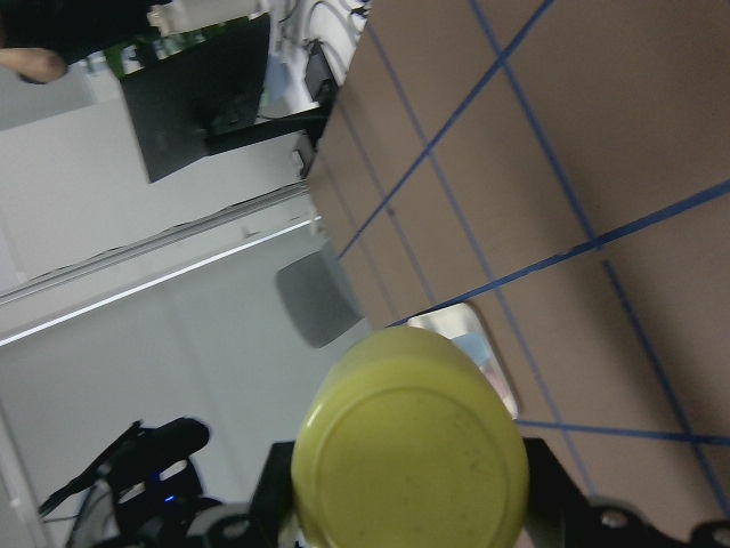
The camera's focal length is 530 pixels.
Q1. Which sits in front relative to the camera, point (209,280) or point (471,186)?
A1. point (471,186)

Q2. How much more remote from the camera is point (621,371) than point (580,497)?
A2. about 52.5 centimeters

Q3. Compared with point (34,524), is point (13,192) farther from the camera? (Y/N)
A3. Y

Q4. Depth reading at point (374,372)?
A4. about 13.5 centimeters

